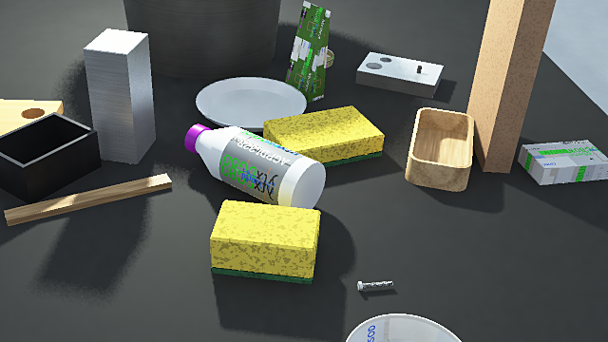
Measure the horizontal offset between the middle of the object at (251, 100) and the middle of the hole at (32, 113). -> 0.249m
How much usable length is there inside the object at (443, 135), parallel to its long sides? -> 0.117m
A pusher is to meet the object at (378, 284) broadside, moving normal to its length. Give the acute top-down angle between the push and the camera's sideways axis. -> 77 degrees
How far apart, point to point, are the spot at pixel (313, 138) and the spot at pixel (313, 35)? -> 0.168m
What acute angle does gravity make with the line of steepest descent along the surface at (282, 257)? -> 0 degrees
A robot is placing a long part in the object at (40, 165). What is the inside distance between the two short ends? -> 0.079m
